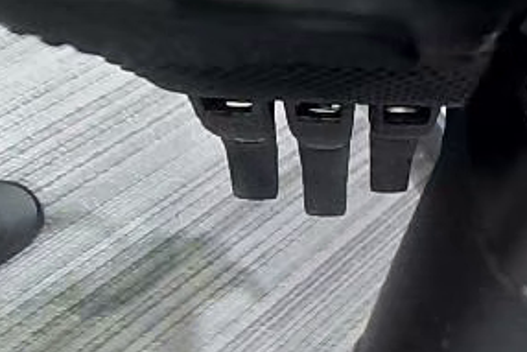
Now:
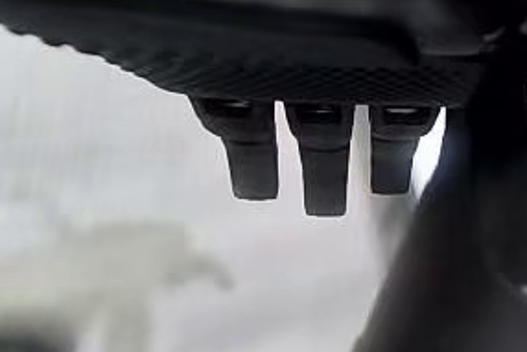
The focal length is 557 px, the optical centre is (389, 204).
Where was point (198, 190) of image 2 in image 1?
out of view
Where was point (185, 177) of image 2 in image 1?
out of view
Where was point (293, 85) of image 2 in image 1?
on the gripper
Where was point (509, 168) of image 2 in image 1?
on the gripper
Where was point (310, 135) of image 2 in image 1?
on the gripper
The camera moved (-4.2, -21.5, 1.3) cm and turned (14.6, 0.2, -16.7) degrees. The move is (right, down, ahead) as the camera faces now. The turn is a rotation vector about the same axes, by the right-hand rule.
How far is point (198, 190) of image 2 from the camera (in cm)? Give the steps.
Same point in image 1: out of view, so can't triangulate
Estimated depth ≈ 61.1 cm
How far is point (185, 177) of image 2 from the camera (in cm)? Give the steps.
Same point in image 1: out of view, so can't triangulate
Estimated depth ≈ 60.8 cm
